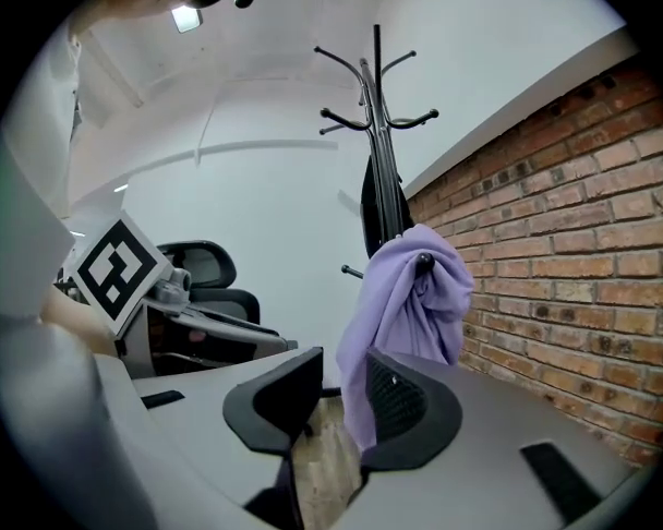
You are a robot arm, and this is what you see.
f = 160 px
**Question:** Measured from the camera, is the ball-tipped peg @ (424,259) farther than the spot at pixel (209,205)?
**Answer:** No.

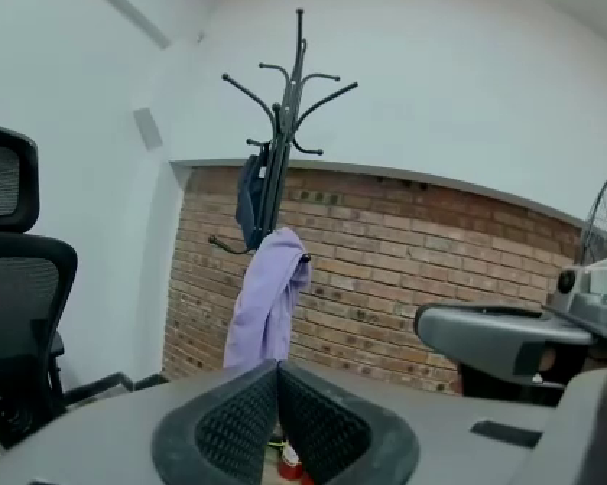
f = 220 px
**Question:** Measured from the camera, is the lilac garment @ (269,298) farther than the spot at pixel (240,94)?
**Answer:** No.

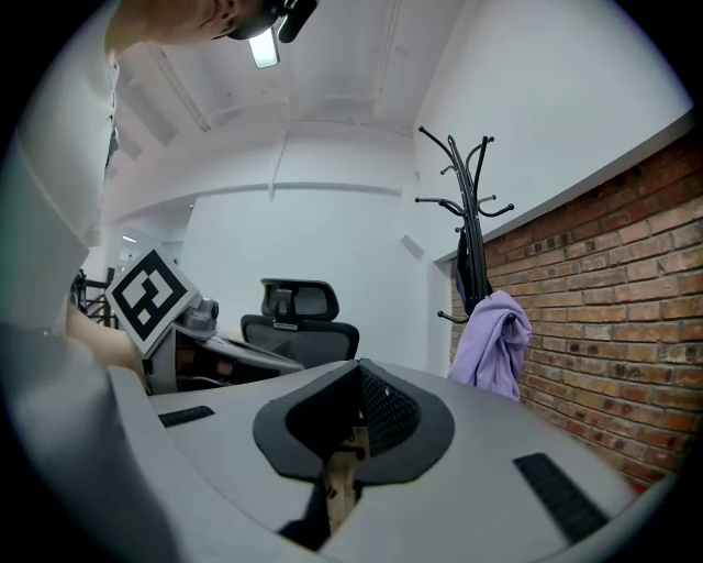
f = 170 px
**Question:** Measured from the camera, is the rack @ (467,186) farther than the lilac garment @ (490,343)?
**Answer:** Yes.

